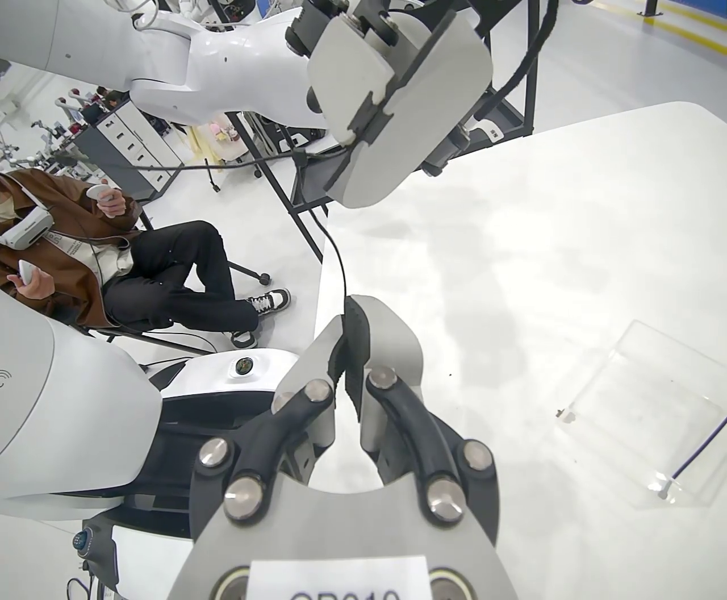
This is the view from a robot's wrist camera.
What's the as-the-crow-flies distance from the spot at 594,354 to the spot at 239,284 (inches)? About 50.1 inches.
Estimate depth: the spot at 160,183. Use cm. Roughly 225.6 centimeters.
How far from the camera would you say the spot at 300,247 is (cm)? 128.9 centimeters, roughly.
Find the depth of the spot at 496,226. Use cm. About 34.6 centimeters.
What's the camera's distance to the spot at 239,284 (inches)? Close to 49.6 inches.
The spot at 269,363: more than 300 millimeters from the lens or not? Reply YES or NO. YES.
